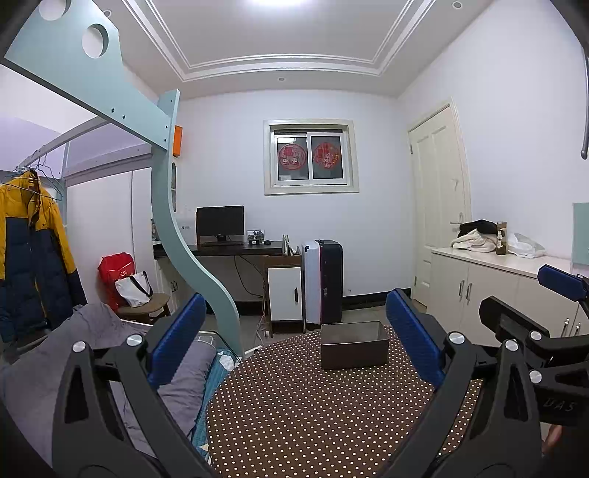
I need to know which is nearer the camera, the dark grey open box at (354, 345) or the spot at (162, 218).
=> The dark grey open box at (354, 345)
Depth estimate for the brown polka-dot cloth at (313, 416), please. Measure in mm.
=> Approx. 271mm
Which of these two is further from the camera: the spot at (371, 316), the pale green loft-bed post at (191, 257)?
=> The spot at (371, 316)
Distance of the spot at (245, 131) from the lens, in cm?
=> Approx. 233.4cm
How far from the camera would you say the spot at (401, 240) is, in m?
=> Approx. 2.443m
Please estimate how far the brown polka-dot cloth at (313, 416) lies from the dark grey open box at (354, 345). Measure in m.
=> Approx. 0.168m
